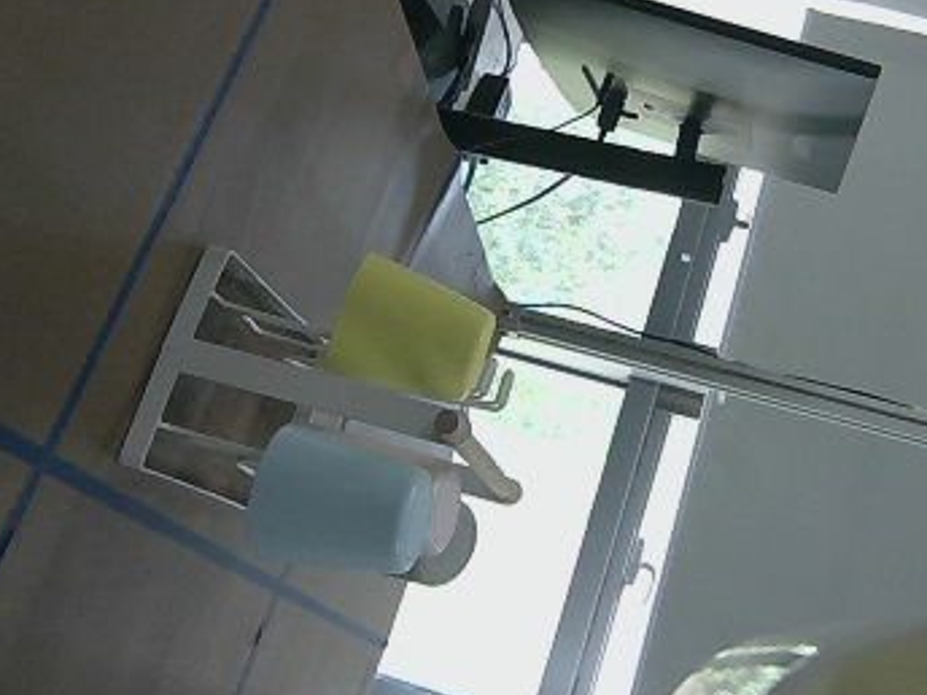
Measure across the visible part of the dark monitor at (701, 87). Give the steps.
True size ≈ 31.2 cm
Edge pixels: (526, 36), (855, 132)
Size in the image = √((855 - 526)² + (132 - 36)²) = 343 px
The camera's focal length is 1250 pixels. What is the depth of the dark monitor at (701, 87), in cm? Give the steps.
Distance from the camera = focal length × true size / size in the image = 1250 × 31.2 / 343 = 113.7 cm
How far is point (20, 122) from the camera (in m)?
0.528
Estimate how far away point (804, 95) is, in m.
1.061
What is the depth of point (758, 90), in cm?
108.5
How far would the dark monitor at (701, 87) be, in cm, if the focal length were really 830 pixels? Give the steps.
Distance from the camera = focal length × true size / size in the image = 830 × 31.2 / 343 = 75.5 cm
